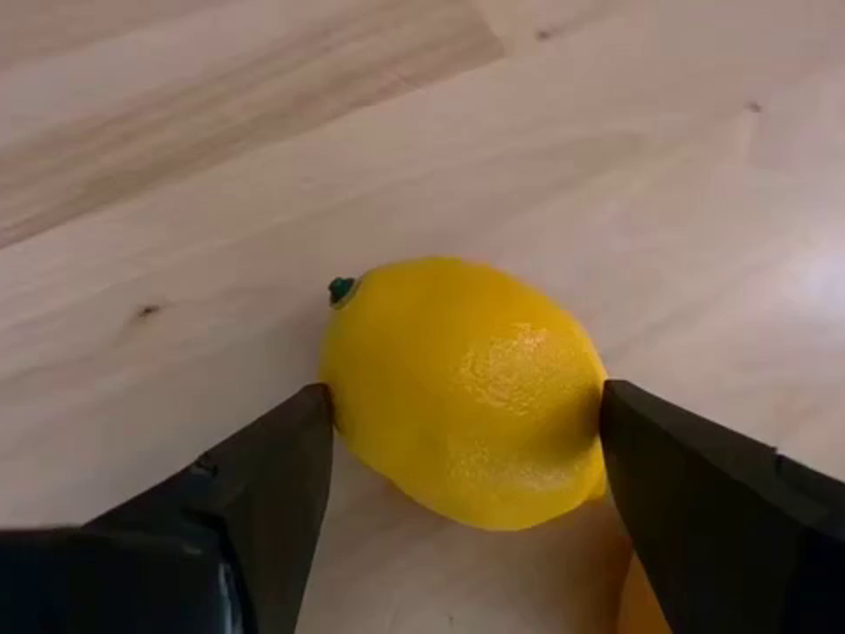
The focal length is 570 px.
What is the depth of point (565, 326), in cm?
10.5
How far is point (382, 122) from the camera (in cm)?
16.2
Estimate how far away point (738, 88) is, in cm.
19.1
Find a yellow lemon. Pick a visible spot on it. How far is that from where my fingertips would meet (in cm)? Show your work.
Where the fingertips would meet: at (459, 416), depth ≈ 10.9 cm
Yellow lemon: at (465, 391), depth ≈ 9.6 cm
Ahead = object depth − fingertip depth = 9.6 − 10.9 = -1.3 cm
Right of the fingertips ≈ 0.0 cm
Down from the fingertips ≈ -0.6 cm
Distance = √(ahead² + right² + down²) = √((-1.3)² + 0.0² + (-0.6)²) = 1.4 cm
